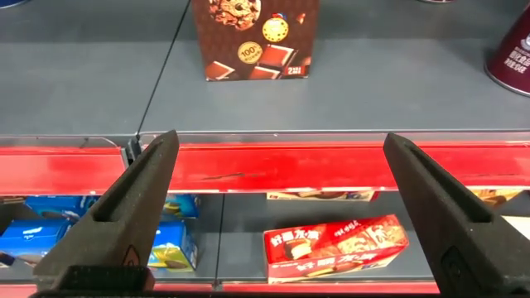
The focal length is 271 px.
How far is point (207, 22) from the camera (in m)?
0.197
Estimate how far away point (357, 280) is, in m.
0.473
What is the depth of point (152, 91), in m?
0.230
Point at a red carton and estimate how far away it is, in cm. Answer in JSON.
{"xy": [336, 240], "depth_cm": 43.7}
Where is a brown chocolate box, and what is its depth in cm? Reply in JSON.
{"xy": [254, 37], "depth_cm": 20.5}
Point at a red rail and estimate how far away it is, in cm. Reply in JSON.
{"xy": [281, 165], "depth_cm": 20.5}
